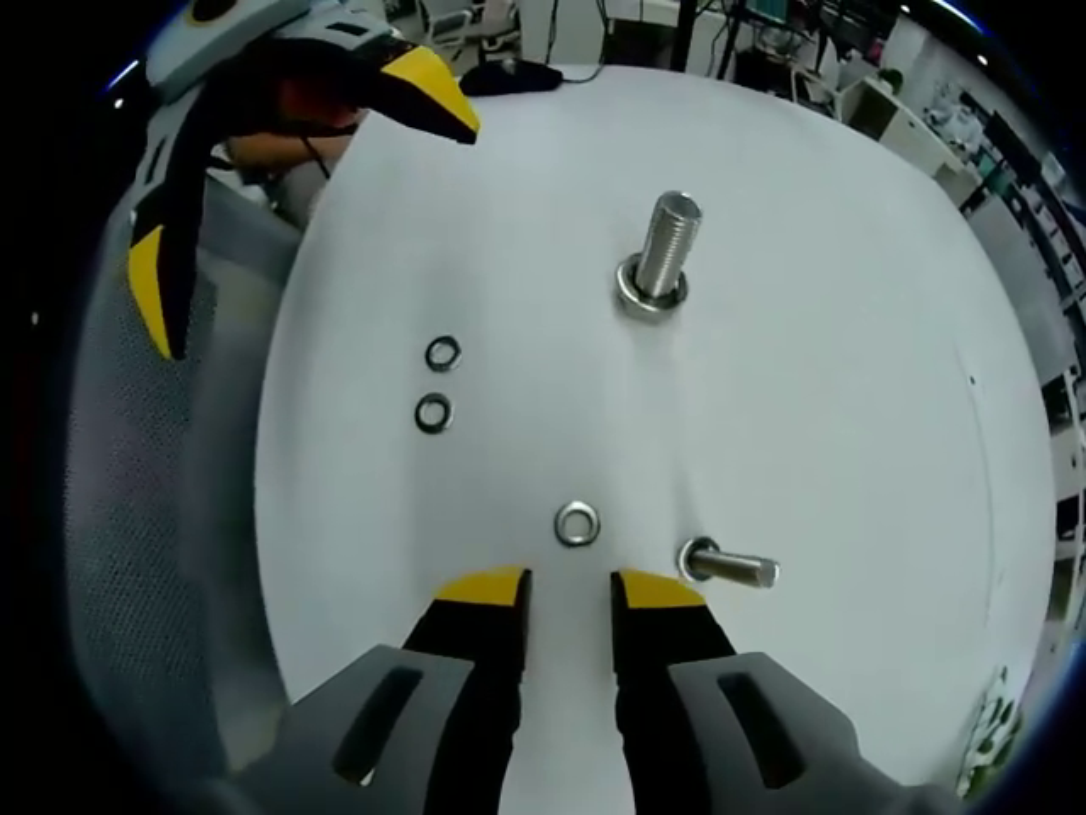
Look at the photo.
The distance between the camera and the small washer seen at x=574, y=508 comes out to 0.144 m.
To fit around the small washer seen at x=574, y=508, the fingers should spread 0.018 m.
